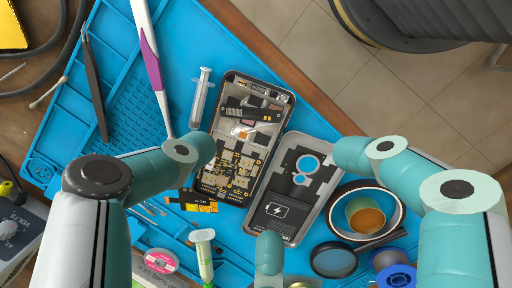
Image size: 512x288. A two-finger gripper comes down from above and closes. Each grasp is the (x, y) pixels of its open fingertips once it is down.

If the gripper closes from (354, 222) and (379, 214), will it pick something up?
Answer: No

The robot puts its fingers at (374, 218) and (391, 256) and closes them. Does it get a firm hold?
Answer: No

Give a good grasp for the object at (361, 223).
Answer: [[337, 220], [390, 204]]

